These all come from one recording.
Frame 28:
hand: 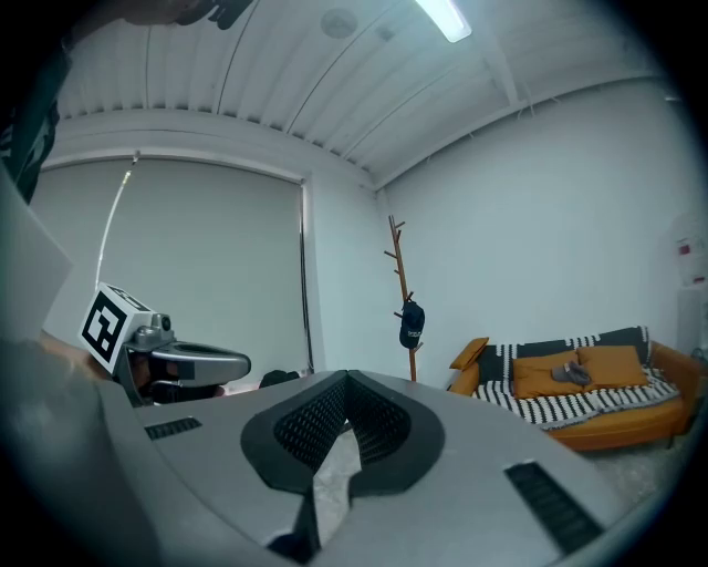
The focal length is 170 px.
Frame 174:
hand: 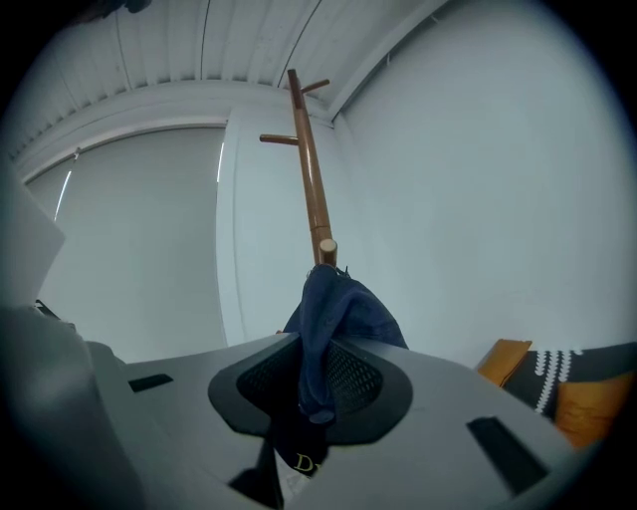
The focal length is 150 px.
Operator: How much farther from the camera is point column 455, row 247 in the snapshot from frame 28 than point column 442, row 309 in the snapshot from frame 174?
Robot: 76 cm
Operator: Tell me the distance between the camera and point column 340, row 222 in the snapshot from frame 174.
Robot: ~100 cm
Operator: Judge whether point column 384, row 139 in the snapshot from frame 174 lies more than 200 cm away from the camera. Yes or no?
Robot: No
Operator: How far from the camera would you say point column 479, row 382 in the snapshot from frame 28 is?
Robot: ~106 cm
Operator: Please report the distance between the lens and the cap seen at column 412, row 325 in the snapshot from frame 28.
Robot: ~89 cm
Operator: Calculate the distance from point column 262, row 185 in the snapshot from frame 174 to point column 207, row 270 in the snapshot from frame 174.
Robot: ~63 cm
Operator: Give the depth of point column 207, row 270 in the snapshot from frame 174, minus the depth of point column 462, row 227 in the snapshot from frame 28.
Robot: -50 cm
